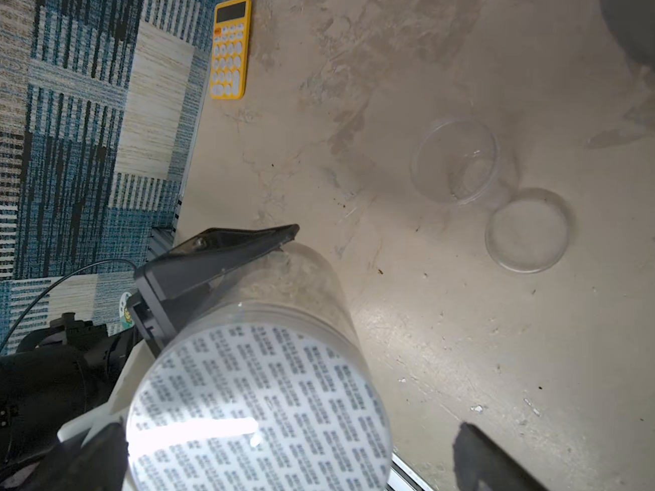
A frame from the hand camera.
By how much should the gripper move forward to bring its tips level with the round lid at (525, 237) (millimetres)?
~236 millimetres
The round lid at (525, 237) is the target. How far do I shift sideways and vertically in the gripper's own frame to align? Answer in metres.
0.222 metres to the right, 0.043 metres down
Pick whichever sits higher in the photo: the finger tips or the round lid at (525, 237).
the round lid at (525, 237)
